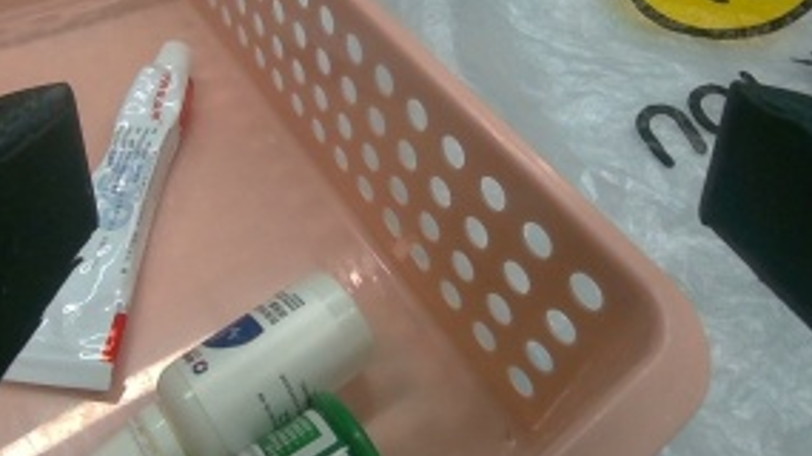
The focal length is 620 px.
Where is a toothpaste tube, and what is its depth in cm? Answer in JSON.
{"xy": [118, 215], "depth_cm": 19.8}
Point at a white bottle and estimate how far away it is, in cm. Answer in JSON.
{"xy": [254, 363], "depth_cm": 15.3}
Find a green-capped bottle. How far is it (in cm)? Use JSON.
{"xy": [314, 448], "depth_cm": 13.6}
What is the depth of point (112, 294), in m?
0.186
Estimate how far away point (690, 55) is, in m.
0.292
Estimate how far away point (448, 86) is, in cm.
15.1
